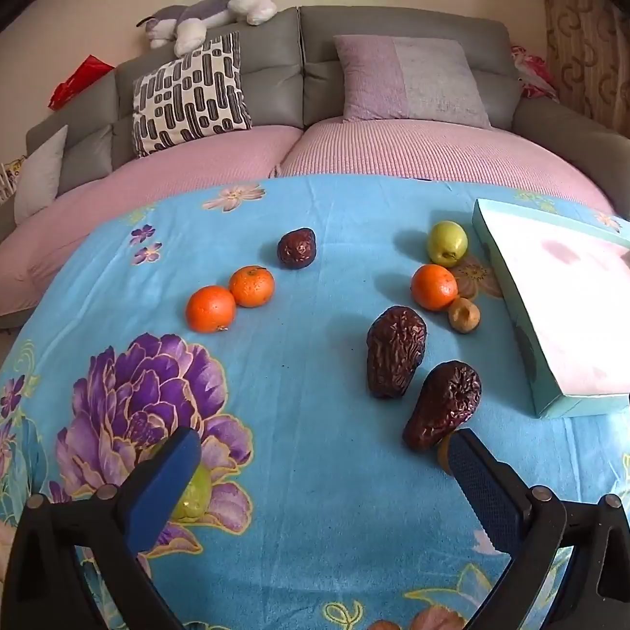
(1) Could you tell me how long the dark wrinkled fruit located at 398,333 is in the real world in m? Tell me briefly.
Solution: Around 0.055 m long.
(2) Which is at a greater distance from the camera, the large orange located at 433,285 or the blue flowered cloth located at 325,526? Tell me briefly.
Solution: The large orange, it's more distant.
(3) I'd like the distance from the camera to the dark wrinkled fruit located at 398,333. (in m) Tell me briefly.
Solution: The dark wrinkled fruit located at 398,333 sits about 0.168 m away.
(4) What would you say the width of the dark wrinkled fruit located at 398,333 is in m? Tell me briefly.
Solution: roughly 0.033 m
